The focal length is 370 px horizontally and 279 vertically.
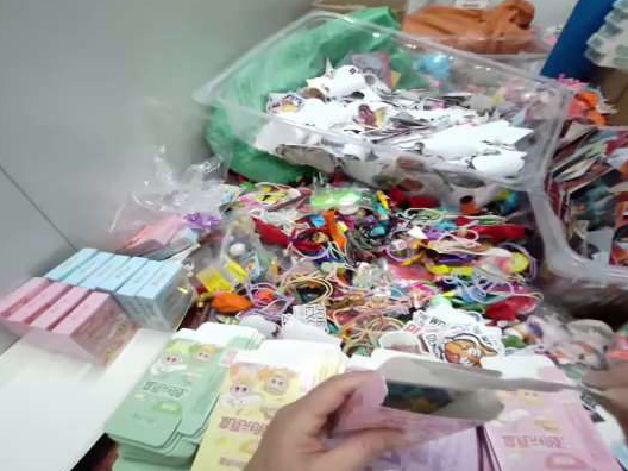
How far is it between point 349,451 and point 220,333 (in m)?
0.211

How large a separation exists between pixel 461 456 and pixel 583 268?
264 mm

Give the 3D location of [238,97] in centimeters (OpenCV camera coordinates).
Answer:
(-11.1, -26.6, 55.2)

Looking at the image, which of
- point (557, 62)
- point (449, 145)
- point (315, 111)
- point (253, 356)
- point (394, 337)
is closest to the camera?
point (253, 356)

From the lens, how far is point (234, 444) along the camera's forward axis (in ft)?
0.934

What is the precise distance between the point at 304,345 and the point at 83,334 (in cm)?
21.7

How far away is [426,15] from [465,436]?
176.9 cm

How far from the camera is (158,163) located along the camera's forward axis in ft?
1.889

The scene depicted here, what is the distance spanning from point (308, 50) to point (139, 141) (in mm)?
726

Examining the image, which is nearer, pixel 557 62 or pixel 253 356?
pixel 253 356

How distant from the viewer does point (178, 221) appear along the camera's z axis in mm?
520

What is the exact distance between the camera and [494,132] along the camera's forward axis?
53.4cm

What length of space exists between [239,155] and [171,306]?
394 millimetres

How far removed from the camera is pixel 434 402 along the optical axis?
23.1cm

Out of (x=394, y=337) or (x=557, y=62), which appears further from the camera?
(x=557, y=62)

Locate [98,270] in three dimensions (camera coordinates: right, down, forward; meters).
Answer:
(-0.244, 0.052, 0.409)

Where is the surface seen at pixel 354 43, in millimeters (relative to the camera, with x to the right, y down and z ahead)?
(67, -432, 657)

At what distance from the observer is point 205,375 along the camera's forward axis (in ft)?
1.100

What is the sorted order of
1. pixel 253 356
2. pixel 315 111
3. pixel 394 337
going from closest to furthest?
pixel 253 356, pixel 394 337, pixel 315 111

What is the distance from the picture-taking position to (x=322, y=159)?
1.814 feet

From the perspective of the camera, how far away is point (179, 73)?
48.60 inches

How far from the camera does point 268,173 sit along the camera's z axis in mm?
653
